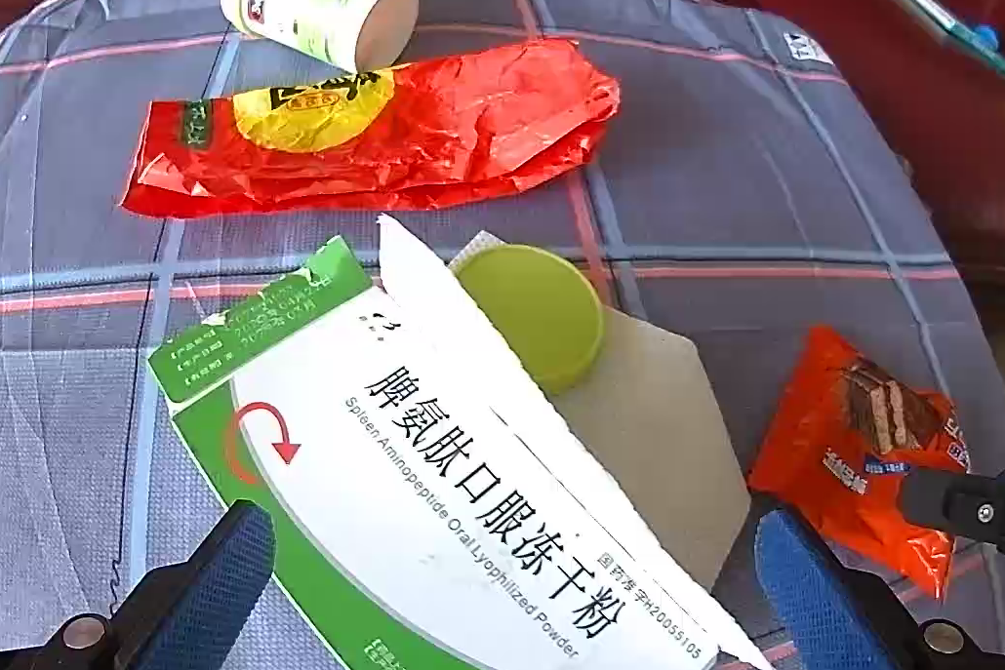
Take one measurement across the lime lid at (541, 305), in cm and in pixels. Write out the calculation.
True size ~ 5.9 cm
Edges: (491, 238), (591, 370)
Apparent size = sqrt((591 - 491)**2 + (370 - 238)**2) = 166 px
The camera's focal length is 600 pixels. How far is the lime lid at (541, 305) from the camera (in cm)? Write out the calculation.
Distance = focal length * true size / apparent size = 600 * 5.9 / 166 = 21.3 cm
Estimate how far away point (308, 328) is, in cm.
16.2
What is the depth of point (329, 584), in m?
0.131
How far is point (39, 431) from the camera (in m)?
0.159
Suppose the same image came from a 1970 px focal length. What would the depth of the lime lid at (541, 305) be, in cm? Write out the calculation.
Distance = focal length * true size / apparent size = 1970 * 5.9 / 166 = 70.0 cm
